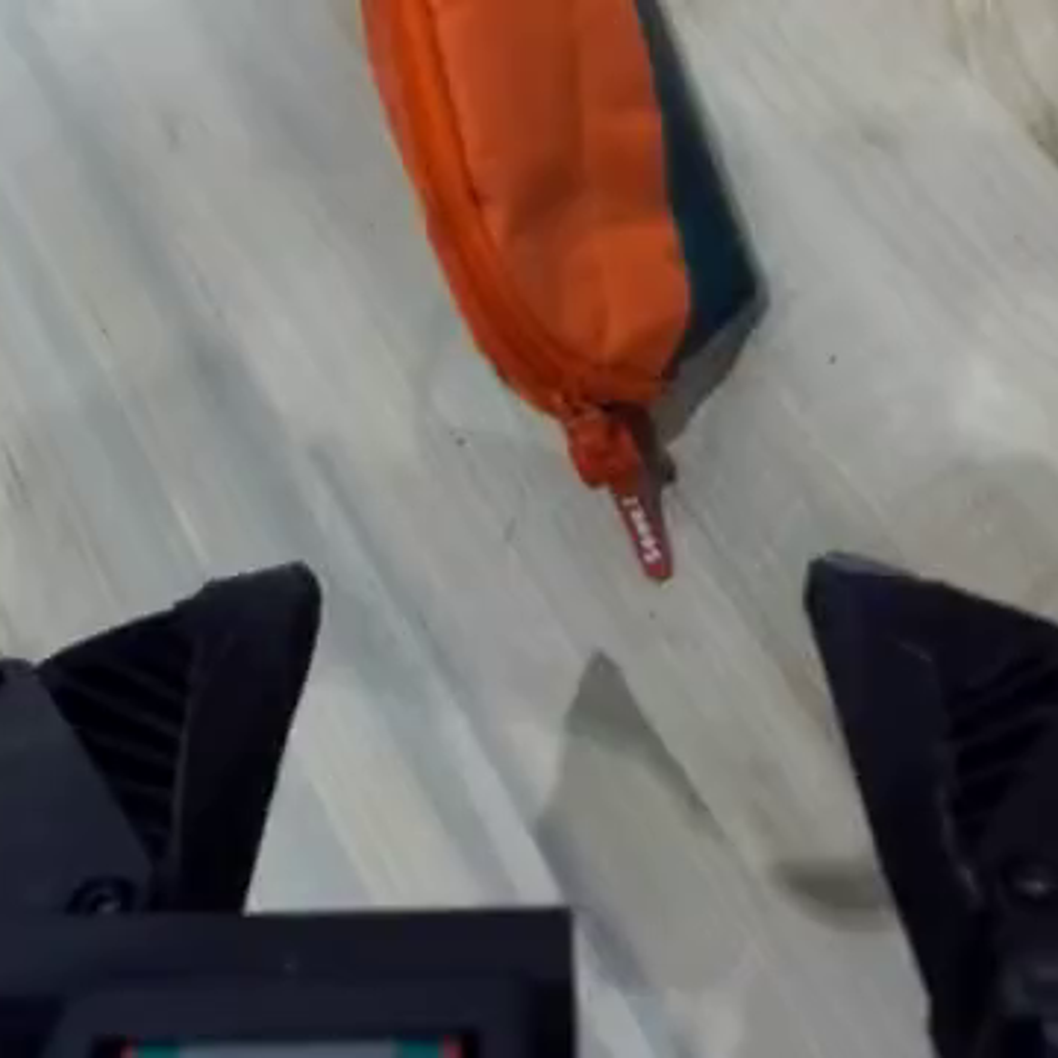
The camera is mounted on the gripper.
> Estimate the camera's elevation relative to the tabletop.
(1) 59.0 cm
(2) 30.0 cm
2
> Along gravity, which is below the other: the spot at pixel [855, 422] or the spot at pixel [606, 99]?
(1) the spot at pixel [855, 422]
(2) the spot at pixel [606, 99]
1
